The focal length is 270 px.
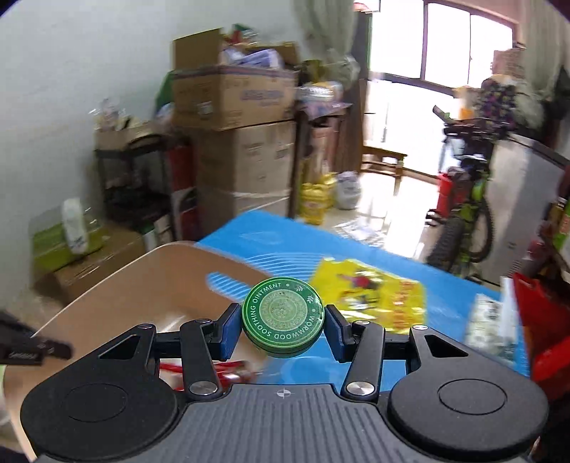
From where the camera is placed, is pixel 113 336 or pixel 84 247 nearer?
pixel 113 336

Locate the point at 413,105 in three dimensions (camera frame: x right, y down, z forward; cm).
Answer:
(147.3, -164.3, 245.1)

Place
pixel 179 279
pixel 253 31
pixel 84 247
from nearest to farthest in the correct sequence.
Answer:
pixel 179 279 → pixel 84 247 → pixel 253 31

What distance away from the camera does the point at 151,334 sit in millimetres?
81

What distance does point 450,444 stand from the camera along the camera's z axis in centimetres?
3.3

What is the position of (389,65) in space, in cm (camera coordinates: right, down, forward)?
(118.5, -208.4, 229.8)

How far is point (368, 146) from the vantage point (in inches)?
70.52

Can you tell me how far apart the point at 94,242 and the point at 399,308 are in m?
1.029

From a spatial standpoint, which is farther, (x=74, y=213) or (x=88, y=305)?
(x=74, y=213)

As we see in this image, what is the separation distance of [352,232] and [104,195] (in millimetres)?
1384

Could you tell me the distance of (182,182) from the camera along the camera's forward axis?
111.1 cm

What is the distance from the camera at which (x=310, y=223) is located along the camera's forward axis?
160.4cm

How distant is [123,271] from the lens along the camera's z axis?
0.273 metres

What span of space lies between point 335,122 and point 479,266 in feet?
4.444

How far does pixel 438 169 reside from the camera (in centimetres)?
267.5

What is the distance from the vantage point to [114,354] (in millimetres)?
70

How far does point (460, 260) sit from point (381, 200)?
4.653 ft

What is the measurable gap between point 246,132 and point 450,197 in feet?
4.342

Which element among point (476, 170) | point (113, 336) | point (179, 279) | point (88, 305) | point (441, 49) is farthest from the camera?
point (441, 49)

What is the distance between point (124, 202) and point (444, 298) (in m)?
1.243

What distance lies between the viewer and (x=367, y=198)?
2.059 m

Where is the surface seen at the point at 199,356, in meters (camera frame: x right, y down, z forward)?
(-0.025, 0.032, 0.072)

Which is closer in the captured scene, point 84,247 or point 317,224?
point 84,247
